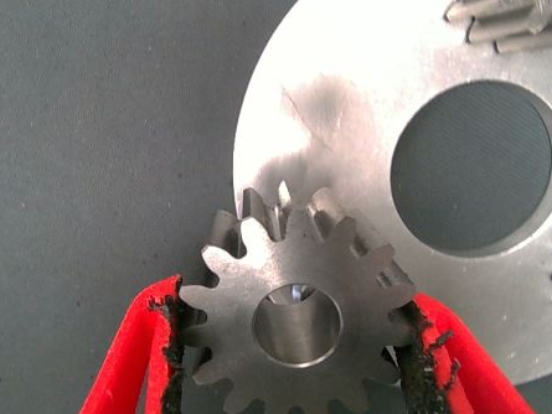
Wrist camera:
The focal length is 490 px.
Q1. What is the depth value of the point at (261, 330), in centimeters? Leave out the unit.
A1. 9.0

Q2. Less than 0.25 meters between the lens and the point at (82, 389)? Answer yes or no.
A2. Yes

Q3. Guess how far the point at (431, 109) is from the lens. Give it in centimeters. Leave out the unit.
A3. 14.2

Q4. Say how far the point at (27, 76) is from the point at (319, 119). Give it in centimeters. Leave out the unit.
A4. 8.2

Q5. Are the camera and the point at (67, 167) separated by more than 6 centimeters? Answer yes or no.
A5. Yes

